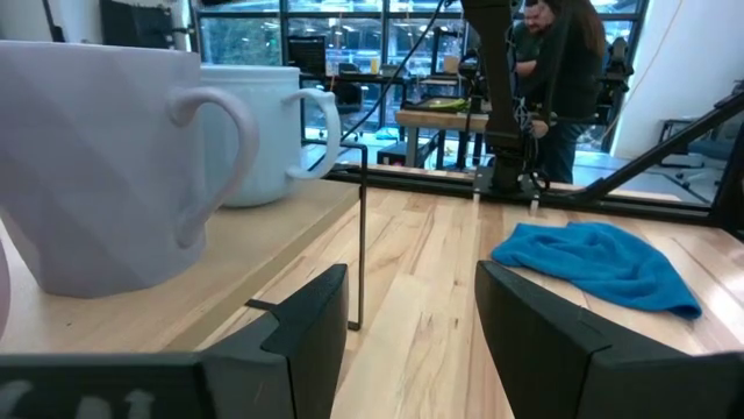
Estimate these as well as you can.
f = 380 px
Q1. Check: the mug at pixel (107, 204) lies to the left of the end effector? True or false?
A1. True.

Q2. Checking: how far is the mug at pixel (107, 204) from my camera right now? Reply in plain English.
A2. Looks like 14.5 cm.

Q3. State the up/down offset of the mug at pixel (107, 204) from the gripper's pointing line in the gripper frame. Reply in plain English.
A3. Approximately 1.0 cm up.

